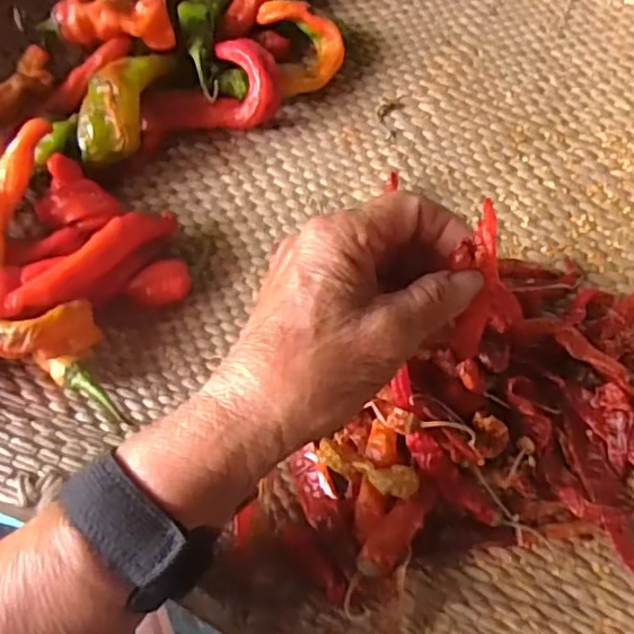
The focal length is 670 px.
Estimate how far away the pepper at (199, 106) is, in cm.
44.5
